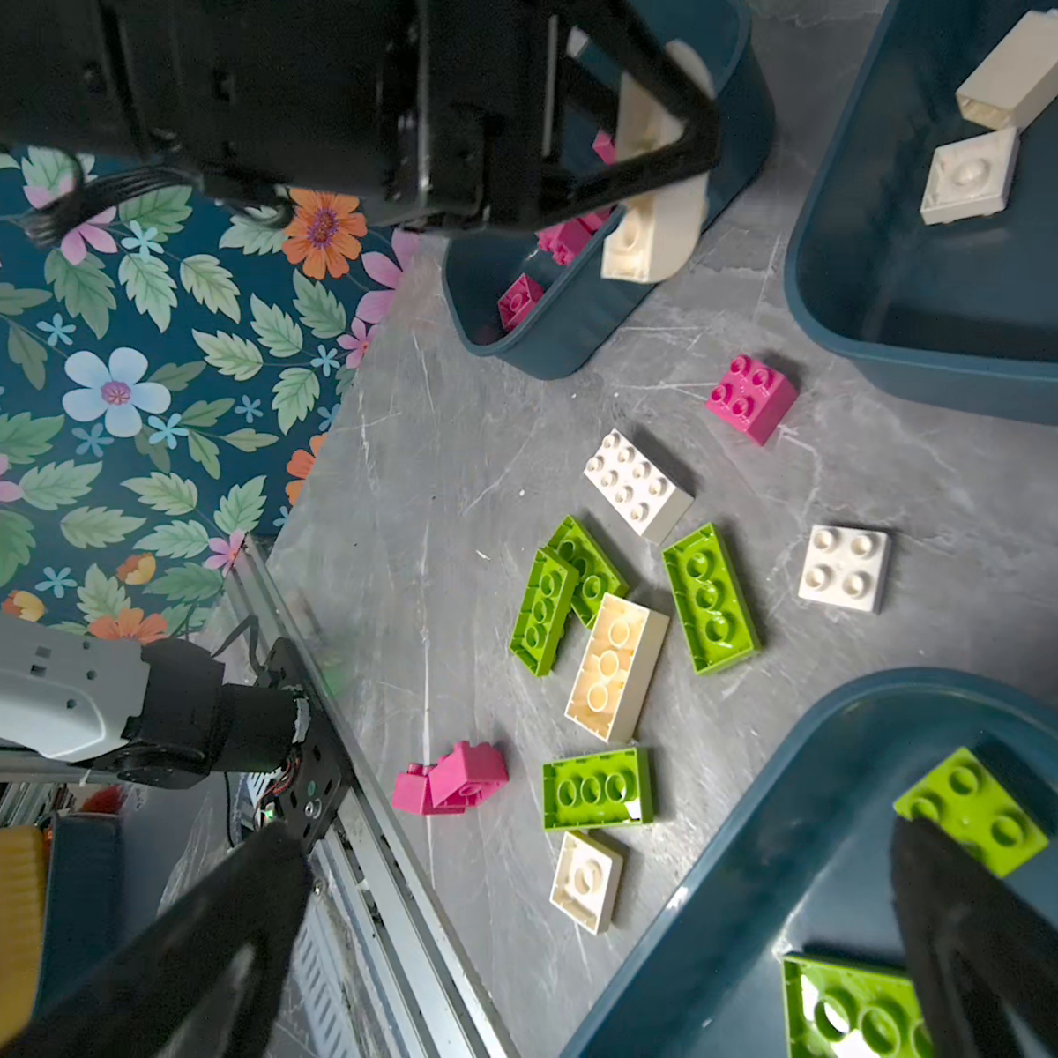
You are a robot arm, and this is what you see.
1. If the image were rotated 180 degrees, which side of the square green brick located at [961, 799] would the magenta square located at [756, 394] be on, right or left?
right
2. In a pixel editor, which arrow, right or left, would you hold to drag a marker placed on the magenta square over to the square green brick located at [961, 799]?
right
3. If the magenta square and the square green brick located at [961, 799] were lined up directly in front of the lens without changing how far each is from it, which would be at least partly hidden, the square green brick located at [961, 799] or the magenta square?
the magenta square
